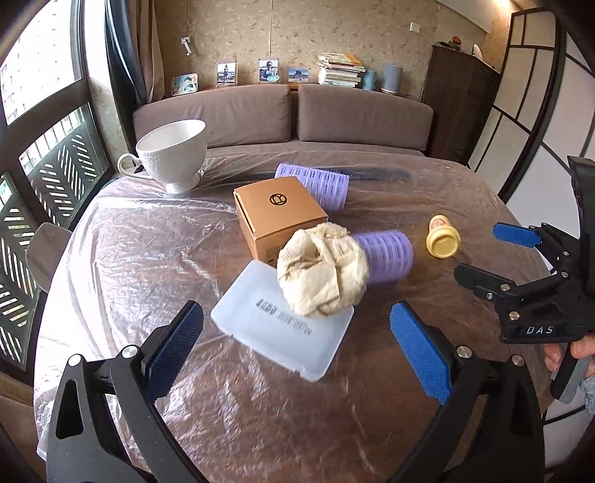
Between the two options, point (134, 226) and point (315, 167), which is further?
point (315, 167)

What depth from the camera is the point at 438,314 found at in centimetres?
15.5

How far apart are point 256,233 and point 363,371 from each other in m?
0.116

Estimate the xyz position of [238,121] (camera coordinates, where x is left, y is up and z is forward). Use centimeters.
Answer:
(30.2, 64.4, 106.5)

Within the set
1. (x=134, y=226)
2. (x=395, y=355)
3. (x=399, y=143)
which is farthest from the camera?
(x=399, y=143)

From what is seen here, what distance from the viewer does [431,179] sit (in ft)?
0.952

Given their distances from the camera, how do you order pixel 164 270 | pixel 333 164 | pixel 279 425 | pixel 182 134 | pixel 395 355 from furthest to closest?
1. pixel 333 164
2. pixel 182 134
3. pixel 164 270
4. pixel 395 355
5. pixel 279 425

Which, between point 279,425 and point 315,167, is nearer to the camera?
point 279,425

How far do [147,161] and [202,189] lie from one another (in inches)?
2.96

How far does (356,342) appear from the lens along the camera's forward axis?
0.469 feet

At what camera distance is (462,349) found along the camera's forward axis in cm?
6.3

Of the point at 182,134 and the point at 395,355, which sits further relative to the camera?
the point at 182,134

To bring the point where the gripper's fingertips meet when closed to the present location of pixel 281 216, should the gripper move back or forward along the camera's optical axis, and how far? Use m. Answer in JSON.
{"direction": "forward", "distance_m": 0.024}

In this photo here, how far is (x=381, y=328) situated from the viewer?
0.150m

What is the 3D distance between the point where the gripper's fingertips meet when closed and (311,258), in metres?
0.028

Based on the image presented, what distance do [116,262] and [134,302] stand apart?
5.5 centimetres

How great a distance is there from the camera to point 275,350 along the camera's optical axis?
0.391 feet

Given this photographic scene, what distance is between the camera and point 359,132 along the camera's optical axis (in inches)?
46.91

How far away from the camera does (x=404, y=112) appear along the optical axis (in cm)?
111.5

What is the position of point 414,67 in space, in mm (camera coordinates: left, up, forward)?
(-846, 1255, 1112)

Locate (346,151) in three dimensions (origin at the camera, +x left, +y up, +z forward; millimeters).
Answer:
(-75, 136, 317)

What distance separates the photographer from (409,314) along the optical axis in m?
0.090

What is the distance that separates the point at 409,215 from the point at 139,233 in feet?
0.945

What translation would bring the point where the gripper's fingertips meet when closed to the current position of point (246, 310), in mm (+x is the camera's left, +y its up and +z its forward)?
(29, -6, 1)

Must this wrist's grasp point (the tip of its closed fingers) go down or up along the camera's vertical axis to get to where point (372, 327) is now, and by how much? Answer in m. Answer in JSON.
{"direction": "down", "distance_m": 0.025}

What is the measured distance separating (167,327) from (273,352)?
6.4cm

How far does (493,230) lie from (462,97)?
135.4 cm
